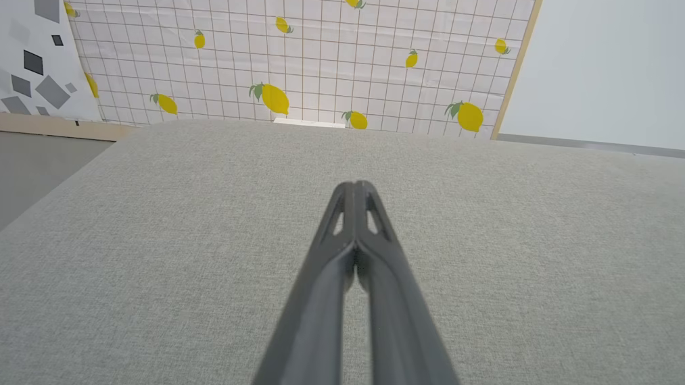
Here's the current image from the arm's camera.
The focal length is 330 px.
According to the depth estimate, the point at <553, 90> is 104.2 cm from the camera.
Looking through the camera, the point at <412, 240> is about 29.5 cm away.
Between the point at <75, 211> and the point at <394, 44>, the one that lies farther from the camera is the point at <394, 44>.
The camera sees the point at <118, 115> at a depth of 101.4 cm.
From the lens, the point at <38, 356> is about 20.7 cm away.
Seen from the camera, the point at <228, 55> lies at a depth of 89.2 cm.
